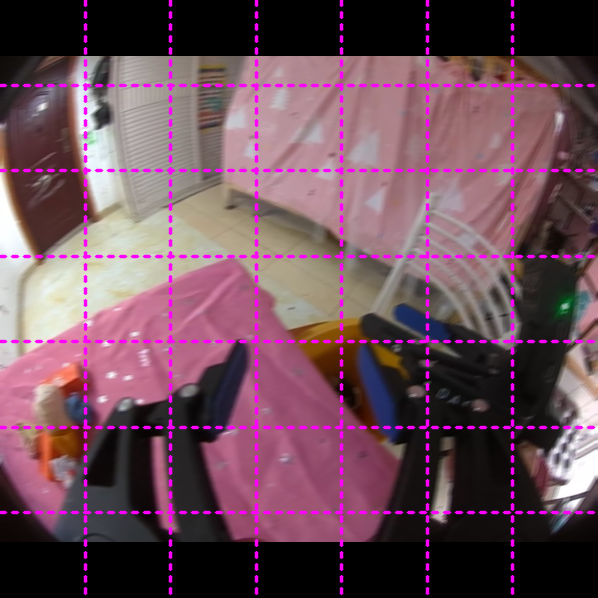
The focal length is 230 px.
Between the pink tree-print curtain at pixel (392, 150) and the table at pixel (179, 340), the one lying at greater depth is the pink tree-print curtain.
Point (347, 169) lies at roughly 115.7 cm from the camera.
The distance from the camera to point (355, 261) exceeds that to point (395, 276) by 83.4 cm.
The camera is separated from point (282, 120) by 115.7 cm.
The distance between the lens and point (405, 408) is 7.0 cm.
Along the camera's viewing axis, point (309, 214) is 139.7 cm out.
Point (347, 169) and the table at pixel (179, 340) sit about 125.4 cm from each other.
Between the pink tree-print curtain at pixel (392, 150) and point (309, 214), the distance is 65.8 cm.
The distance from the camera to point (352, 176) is 115.7 cm.
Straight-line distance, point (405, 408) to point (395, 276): 53.9 cm.
